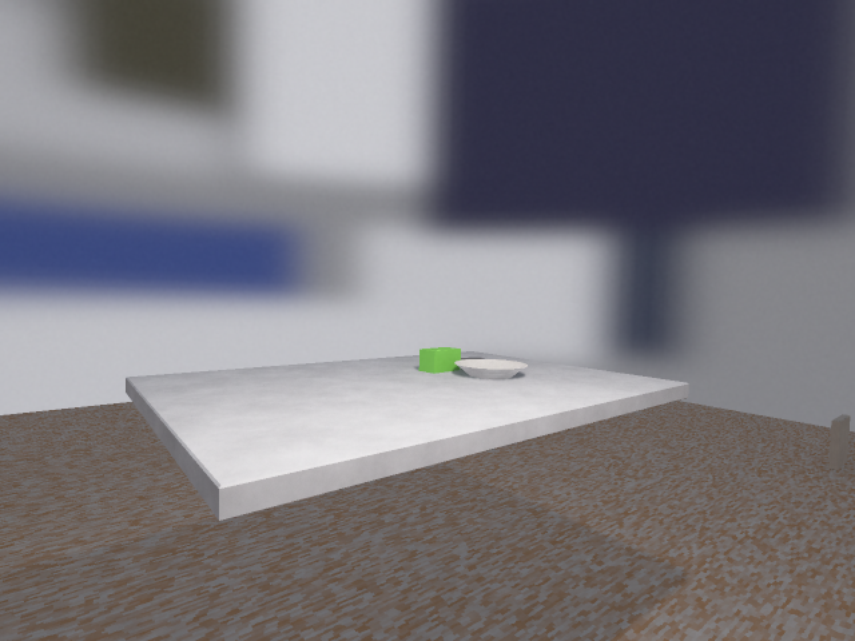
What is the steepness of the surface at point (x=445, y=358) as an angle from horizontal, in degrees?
90 degrees
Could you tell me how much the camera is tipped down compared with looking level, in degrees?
3 degrees
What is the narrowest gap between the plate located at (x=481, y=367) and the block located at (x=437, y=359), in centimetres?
1.0 centimeters
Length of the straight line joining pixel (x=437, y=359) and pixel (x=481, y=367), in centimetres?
10.2 centimeters
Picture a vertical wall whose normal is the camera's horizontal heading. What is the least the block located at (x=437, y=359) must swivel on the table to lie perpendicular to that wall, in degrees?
46 degrees
